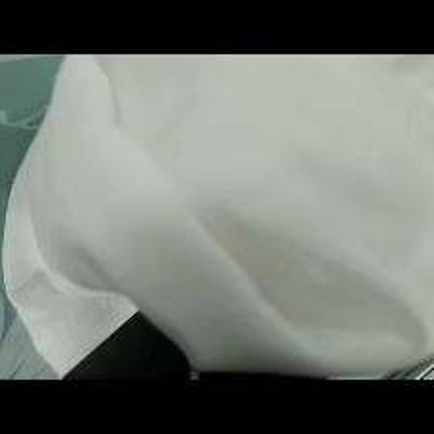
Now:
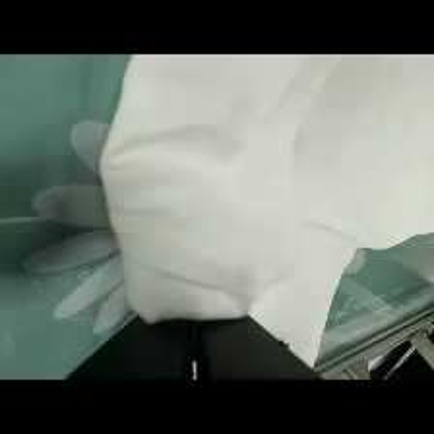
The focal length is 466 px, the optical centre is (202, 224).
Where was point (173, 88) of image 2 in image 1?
out of view
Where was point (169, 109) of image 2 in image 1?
out of view
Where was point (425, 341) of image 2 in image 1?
out of view
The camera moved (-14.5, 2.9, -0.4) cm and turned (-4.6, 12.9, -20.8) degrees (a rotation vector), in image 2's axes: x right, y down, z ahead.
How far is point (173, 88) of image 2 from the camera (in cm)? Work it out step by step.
Same point in image 1: out of view, so can't triangulate
Estimated depth ≈ 12.5 cm
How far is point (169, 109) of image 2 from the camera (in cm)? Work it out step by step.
Same point in image 1: out of view, so can't triangulate
Estimated depth ≈ 12.7 cm
